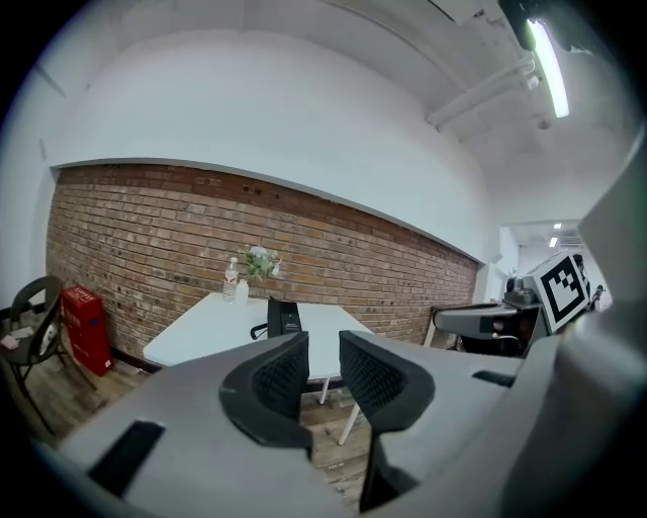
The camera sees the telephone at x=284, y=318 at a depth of 529 mm.
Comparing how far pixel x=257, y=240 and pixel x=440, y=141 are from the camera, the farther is pixel x=440, y=141.
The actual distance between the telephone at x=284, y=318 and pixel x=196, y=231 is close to 730 mm.
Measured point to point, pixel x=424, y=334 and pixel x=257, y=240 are 1891 mm apart.
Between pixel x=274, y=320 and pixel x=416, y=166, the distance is 1521 mm.
